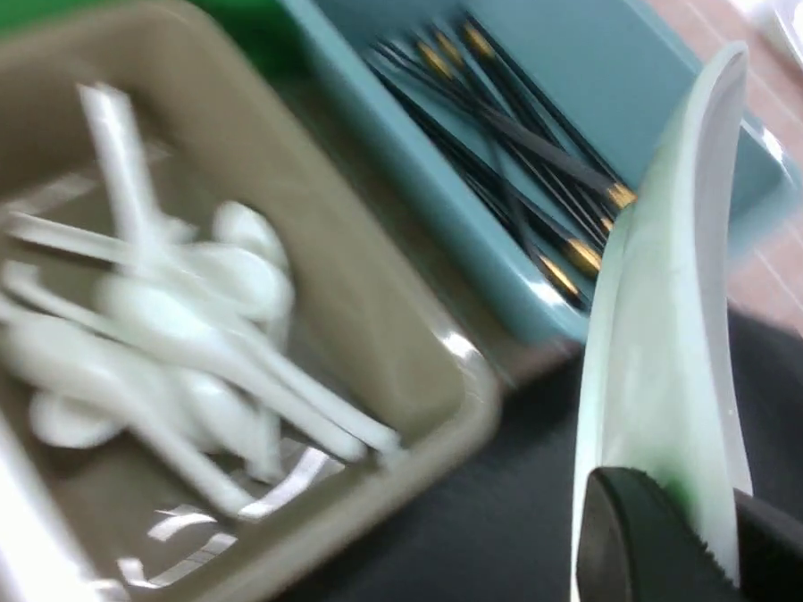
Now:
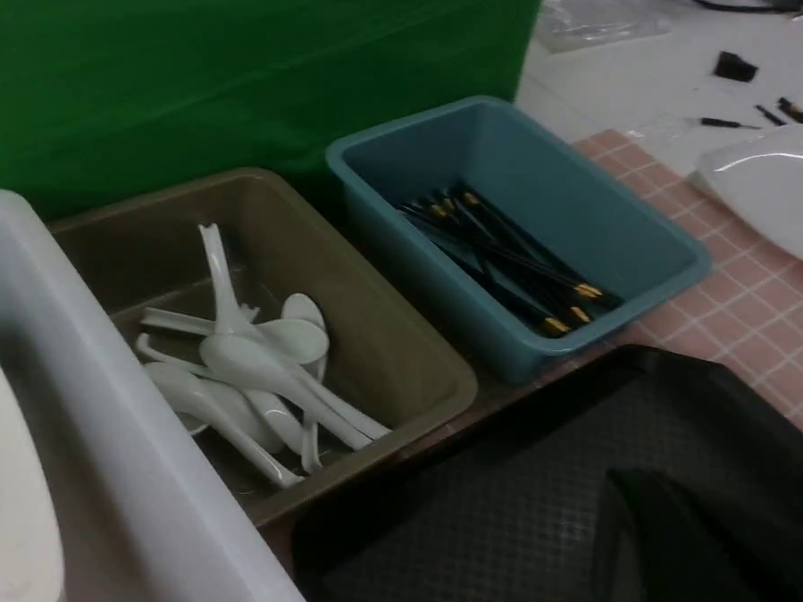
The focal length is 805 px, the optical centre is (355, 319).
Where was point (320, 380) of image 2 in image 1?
[274, 340]
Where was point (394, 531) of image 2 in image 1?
[361, 577]
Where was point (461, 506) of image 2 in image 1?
[450, 538]
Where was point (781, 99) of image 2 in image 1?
out of view
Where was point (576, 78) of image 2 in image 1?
out of view
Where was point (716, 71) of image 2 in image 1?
out of view
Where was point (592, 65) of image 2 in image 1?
out of view
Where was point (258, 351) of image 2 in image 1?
[188, 315]
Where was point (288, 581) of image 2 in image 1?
out of view
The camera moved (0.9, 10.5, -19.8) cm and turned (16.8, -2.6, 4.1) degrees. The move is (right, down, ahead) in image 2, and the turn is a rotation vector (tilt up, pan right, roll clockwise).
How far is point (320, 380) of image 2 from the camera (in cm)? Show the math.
Same point in image 1: (274, 340)
Lens distortion: small
With the camera's turn undone = (274, 340) rotated by (-16.8, 2.6, -4.1) degrees = (318, 589)
Shift in y = 589 − 380 = 209 px
Pixels from centre = 589 − 319 = 270 px
Depth = (focal length × move down − pixels from centre × move ahead) ÷ shift = (805 × 10.5 − 270 × (-19.8)) ÷ 209 = (8452.5 − (-5346)) ÷ 209 = 13798.5 ÷ 209 = 66.0 cm
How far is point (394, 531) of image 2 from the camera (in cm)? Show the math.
Same point in image 1: (361, 577)
Lens distortion: small
With the camera's turn undone = (361, 577) rotated by (-16.8, 2.6, -4.1) degrees = (432, 872)
Shift in y = 872 − 531 = 341 px
Pixels from centre = 872 − 319 = 553 px
Depth = (focal length × move down − pixels from centre × move ahead) ÷ shift = (805 × 10.5 − 553 × (-19.8)) ÷ 341 = (8452.5 − (-10949.4)) ÷ 341 = 19401.9 ÷ 341 = 56.9 cm
